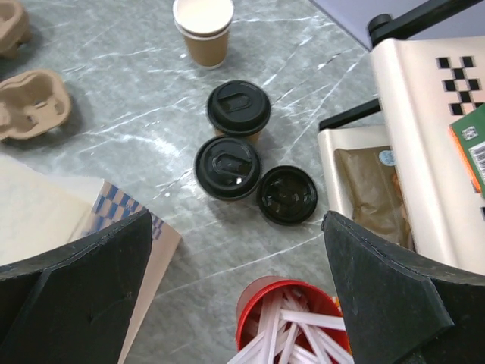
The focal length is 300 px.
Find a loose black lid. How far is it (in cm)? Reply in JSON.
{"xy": [286, 194], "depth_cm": 45.3}
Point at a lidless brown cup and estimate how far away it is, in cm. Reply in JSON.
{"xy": [203, 26], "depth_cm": 43.6}
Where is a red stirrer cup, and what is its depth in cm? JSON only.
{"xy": [292, 323], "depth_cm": 34.1}
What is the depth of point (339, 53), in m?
0.555
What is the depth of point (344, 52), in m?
0.556
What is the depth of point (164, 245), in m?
0.400
